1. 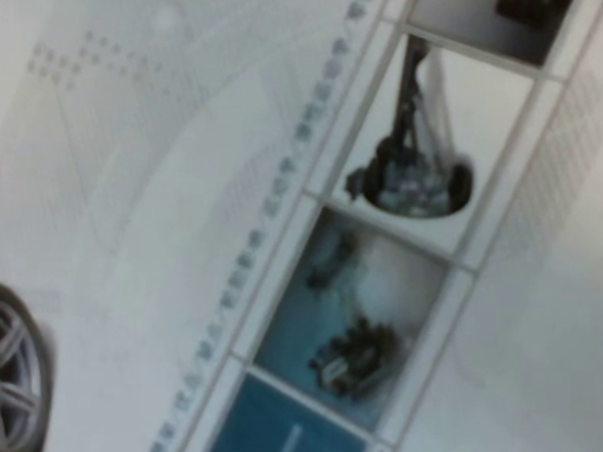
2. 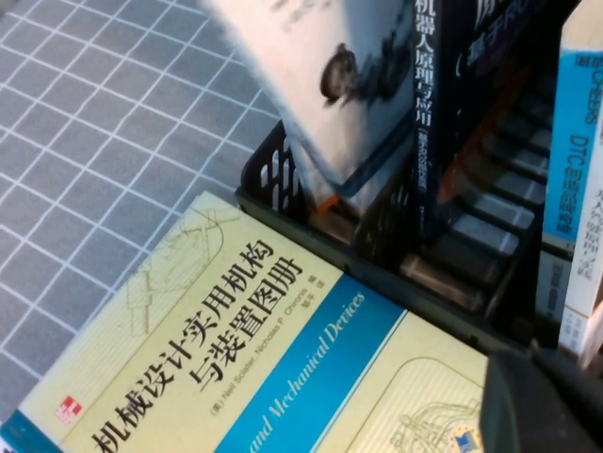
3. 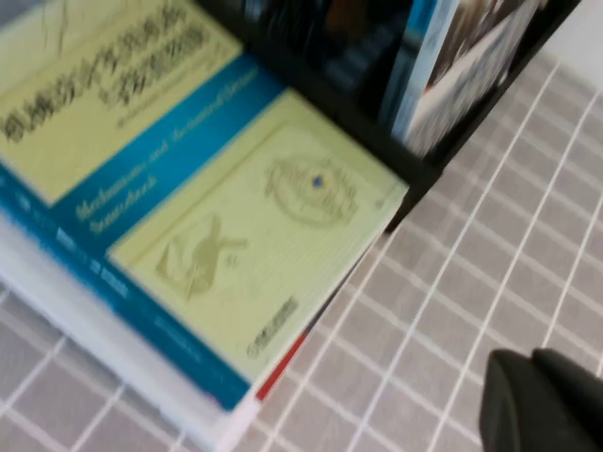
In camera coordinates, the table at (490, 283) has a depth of 473 mm.
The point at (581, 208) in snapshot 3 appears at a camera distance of 528 mm.
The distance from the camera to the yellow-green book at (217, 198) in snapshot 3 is 366 mm.
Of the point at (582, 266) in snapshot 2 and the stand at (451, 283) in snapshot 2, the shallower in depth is the point at (582, 266) in snapshot 2.
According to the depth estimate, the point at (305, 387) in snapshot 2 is 318 mm from the camera.
